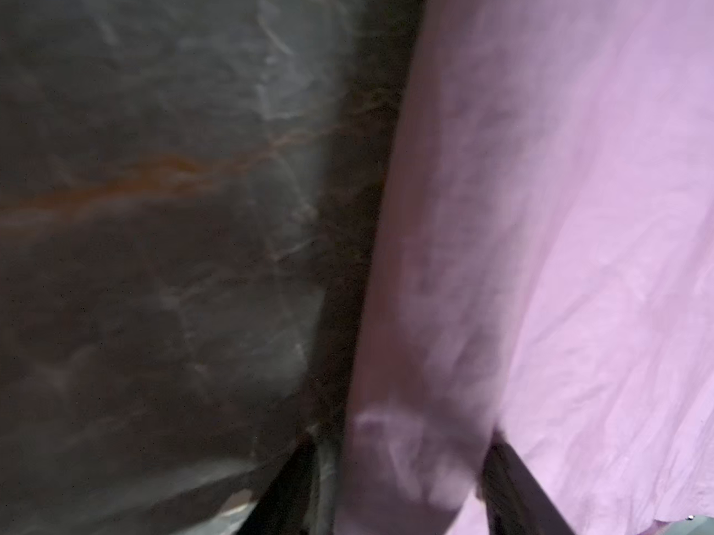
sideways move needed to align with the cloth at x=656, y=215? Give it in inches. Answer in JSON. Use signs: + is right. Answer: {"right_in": 2.2}
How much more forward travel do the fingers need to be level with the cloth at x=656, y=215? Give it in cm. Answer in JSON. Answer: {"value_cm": 1.5}
